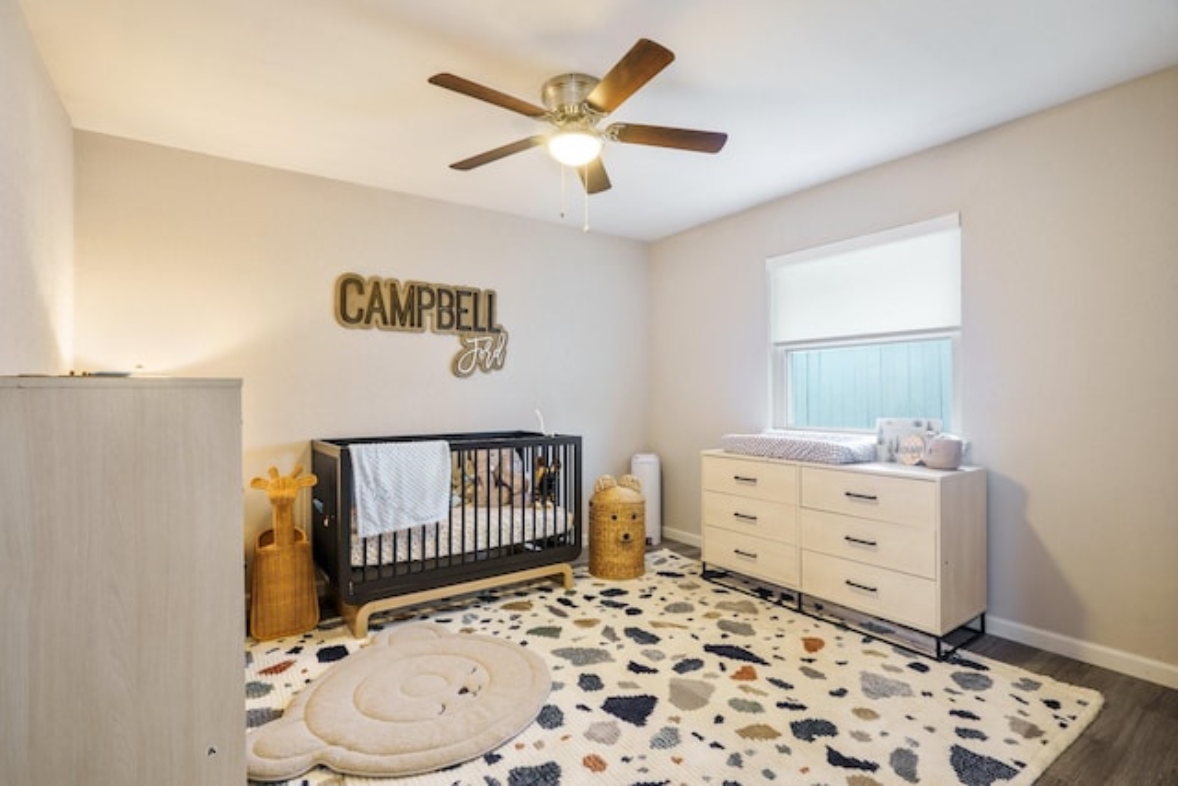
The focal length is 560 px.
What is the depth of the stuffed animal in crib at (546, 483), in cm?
329.7
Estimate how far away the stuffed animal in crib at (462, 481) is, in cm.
316.1
